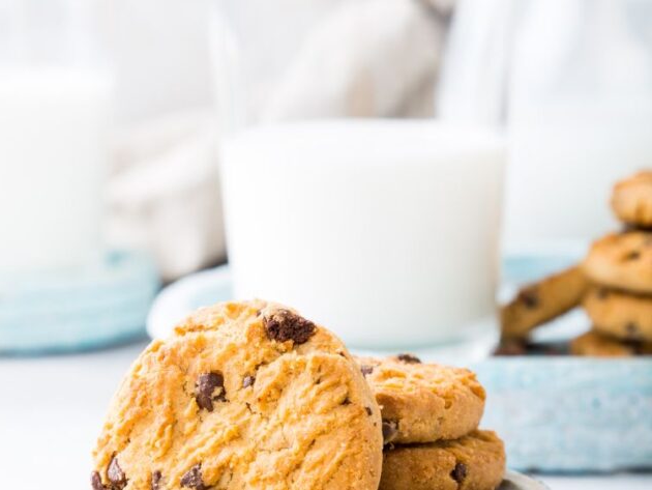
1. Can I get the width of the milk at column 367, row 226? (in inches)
3.1 inches
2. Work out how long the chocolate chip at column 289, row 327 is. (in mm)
11 millimeters
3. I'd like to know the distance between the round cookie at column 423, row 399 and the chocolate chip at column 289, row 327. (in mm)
35 millimeters
